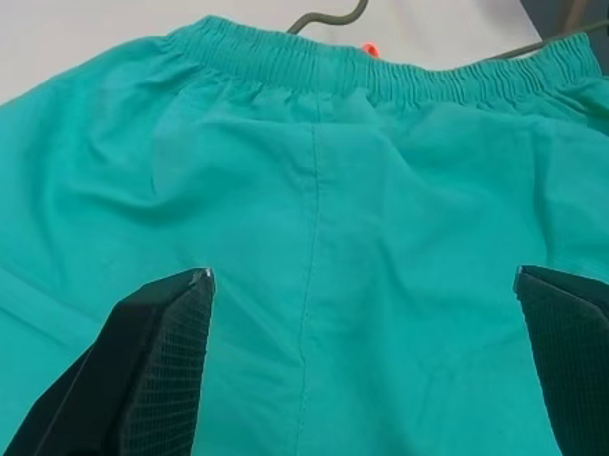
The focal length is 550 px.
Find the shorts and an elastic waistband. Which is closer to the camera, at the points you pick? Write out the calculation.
Shorts: at (363, 199), depth ≈ 21.4 cm
Elastic waistband: at (249, 54), depth ≈ 28.4 cm
Comparison: 21.4 < 28.4
Answer: shorts
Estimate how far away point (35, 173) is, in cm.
22.9
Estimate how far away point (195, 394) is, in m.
0.091
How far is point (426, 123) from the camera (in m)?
0.236
